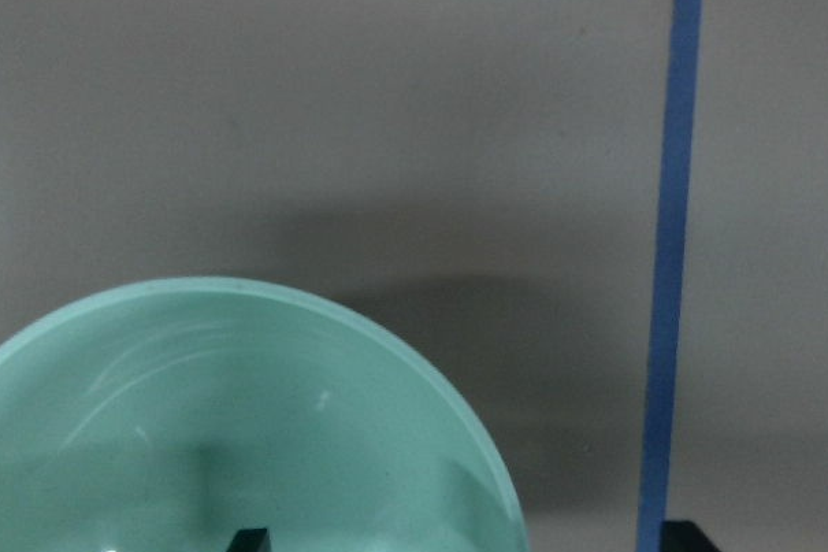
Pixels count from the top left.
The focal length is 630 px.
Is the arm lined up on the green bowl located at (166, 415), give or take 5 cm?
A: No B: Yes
A
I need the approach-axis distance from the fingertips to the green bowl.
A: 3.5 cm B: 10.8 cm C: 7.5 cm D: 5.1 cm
A
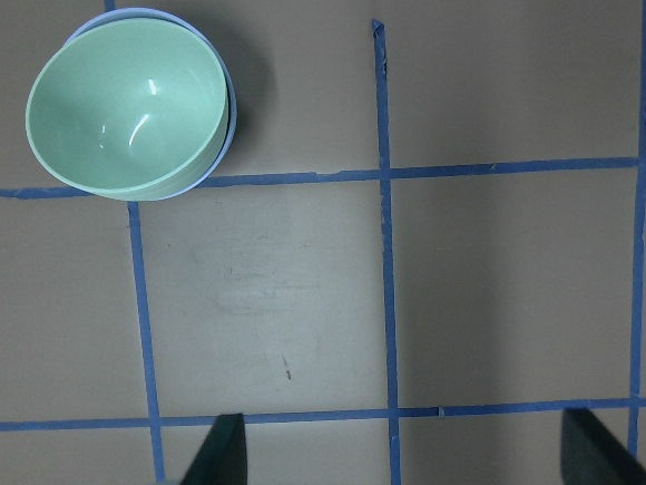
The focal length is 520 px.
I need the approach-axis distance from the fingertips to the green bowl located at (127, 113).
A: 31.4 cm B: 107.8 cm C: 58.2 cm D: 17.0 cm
A
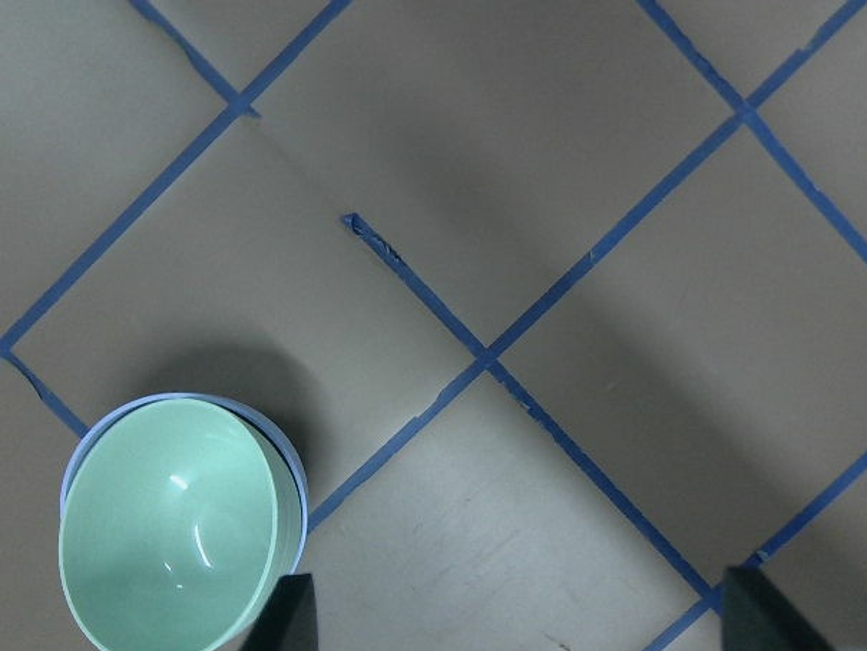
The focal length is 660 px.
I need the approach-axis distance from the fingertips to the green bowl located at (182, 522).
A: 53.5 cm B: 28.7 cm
B
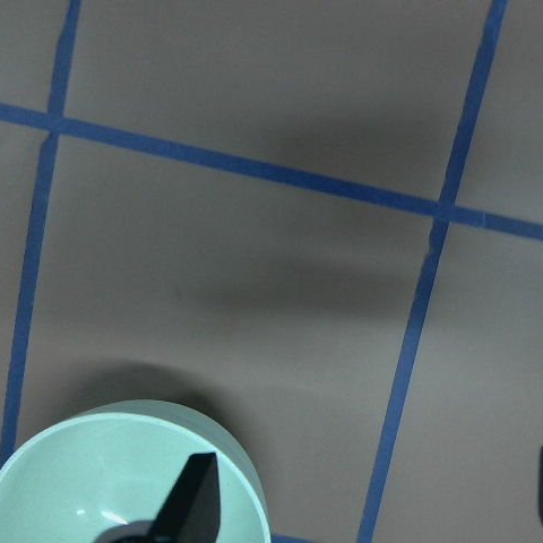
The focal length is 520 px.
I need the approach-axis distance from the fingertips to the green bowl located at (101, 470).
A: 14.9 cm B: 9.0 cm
A
